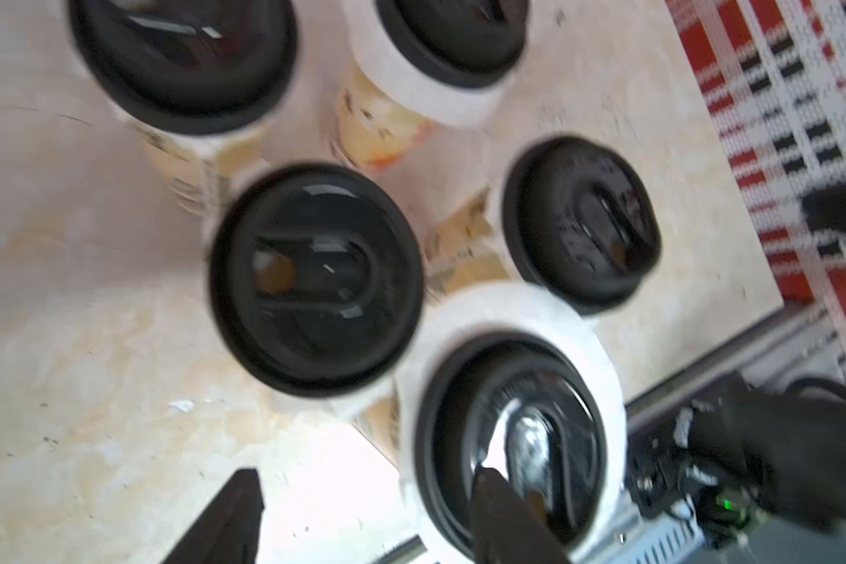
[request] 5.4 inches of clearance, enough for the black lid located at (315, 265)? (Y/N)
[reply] Y
